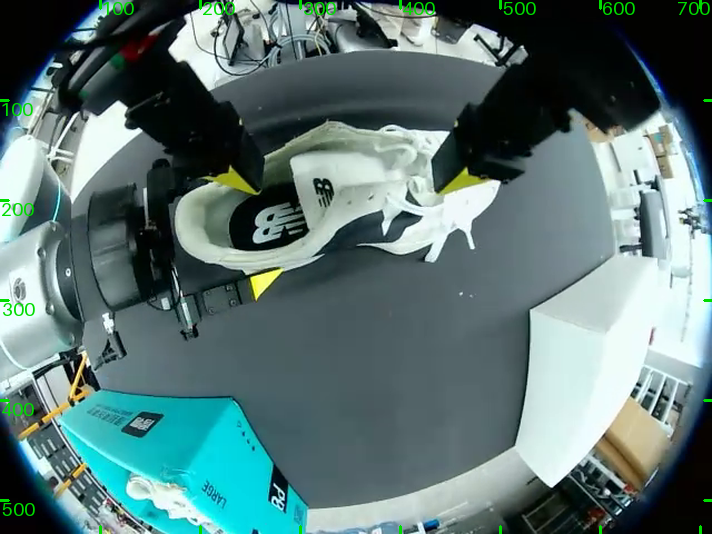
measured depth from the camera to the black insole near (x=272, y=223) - 188 millimeters
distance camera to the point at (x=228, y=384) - 234 millimeters
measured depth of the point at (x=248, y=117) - 213 millimeters
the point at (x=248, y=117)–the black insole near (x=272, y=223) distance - 153 millimeters
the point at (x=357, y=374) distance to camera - 242 millimeters
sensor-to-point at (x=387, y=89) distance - 220 millimeters
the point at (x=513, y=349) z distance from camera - 255 millimeters
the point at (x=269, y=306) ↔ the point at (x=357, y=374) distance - 120 millimeters
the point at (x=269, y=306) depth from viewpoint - 231 millimeters
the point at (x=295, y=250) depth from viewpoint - 143 millimeters
